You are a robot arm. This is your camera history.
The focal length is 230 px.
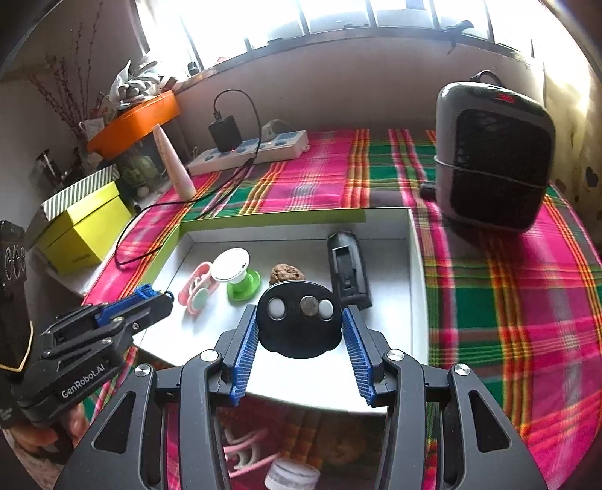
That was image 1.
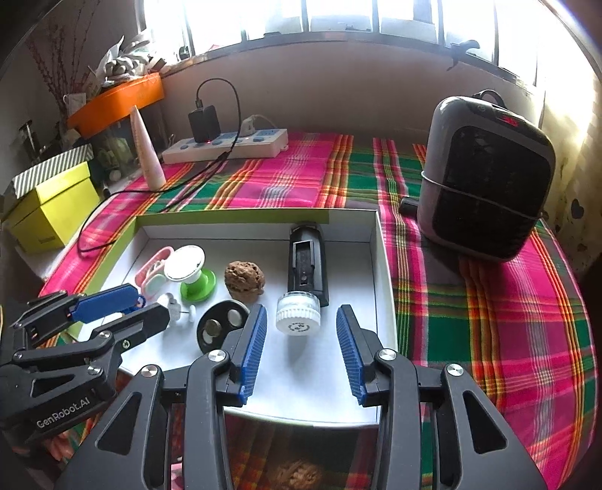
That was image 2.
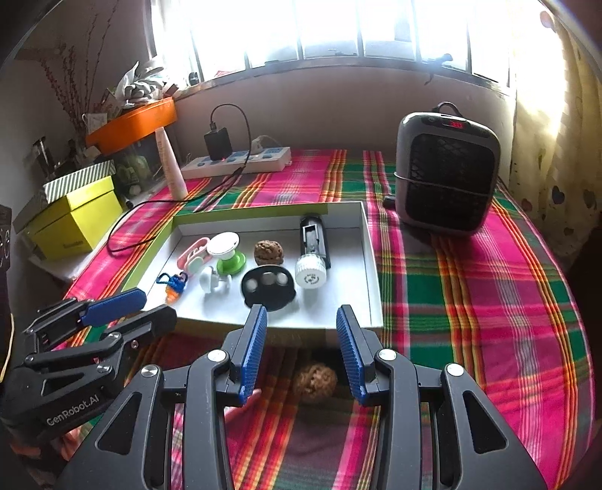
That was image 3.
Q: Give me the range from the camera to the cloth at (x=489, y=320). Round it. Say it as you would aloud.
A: Fifteen centimetres.
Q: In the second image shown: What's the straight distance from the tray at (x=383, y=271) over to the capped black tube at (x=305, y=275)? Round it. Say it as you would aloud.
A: Five centimetres.
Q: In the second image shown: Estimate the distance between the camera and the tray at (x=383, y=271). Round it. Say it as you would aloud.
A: Fourteen centimetres.
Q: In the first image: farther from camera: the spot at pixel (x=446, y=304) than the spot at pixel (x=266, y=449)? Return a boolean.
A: True
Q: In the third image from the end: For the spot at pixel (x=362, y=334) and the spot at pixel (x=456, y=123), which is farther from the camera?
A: The spot at pixel (x=456, y=123).
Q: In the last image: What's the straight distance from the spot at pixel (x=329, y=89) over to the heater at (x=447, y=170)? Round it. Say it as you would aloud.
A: Thirty-nine centimetres.
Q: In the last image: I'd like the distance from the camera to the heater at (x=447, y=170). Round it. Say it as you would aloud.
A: Eighteen centimetres.
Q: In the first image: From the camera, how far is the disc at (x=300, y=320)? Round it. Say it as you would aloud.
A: Eleven centimetres.
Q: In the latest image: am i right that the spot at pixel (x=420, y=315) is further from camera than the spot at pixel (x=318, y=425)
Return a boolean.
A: True
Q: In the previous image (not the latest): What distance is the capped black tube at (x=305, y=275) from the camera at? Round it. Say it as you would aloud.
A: Fifteen centimetres.
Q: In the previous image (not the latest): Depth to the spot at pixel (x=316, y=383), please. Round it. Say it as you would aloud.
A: Twelve centimetres.
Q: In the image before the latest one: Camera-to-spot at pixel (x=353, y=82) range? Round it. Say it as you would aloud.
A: Thirty-six centimetres.
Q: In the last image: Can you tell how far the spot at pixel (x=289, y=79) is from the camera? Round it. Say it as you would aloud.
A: Forty-three centimetres.
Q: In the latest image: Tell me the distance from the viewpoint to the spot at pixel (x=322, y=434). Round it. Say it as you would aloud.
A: Twelve centimetres.
